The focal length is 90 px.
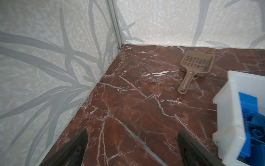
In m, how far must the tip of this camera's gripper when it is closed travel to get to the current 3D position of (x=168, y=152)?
0.161

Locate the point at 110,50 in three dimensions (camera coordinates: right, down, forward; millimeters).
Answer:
(-122, -167, 521)

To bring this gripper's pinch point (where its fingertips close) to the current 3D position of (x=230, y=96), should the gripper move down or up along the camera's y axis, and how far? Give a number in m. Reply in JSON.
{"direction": "up", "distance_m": 0.026}

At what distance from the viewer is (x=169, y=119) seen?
242 mm

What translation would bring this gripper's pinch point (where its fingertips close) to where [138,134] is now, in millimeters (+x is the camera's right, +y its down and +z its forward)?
(17, 71, 137)

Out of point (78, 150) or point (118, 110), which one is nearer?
point (78, 150)

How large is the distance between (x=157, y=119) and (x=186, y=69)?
19.0 cm

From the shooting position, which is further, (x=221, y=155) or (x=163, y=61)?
(x=163, y=61)

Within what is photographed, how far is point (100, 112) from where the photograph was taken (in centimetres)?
28.7

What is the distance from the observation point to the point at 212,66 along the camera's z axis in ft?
1.077

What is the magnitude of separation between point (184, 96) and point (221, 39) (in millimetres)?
334

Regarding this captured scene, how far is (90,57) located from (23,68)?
8.25 inches

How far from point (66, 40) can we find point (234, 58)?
58.7 cm

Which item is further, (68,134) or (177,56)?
(177,56)

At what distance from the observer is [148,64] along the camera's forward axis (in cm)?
39.4

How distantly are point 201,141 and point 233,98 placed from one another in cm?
10.3

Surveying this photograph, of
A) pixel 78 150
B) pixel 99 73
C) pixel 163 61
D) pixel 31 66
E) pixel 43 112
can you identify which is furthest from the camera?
pixel 99 73

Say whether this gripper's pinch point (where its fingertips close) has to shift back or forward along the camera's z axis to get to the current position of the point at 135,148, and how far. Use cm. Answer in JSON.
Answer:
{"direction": "forward", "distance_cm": 12.1}

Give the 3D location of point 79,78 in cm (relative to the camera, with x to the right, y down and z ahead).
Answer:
(-20.7, -1.4, 37.1)

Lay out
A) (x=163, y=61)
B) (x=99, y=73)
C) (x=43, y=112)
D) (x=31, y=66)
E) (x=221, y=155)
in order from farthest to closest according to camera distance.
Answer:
(x=99, y=73) > (x=163, y=61) > (x=43, y=112) > (x=31, y=66) > (x=221, y=155)

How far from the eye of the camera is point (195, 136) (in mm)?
210

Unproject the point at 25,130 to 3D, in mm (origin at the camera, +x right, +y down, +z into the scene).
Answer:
(-279, 118, 244)

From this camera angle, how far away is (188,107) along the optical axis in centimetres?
25.4

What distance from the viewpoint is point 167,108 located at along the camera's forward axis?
0.261 meters

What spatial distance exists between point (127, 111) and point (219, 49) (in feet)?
1.424

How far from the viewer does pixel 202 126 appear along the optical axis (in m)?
0.220

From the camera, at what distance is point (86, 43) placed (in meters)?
0.374
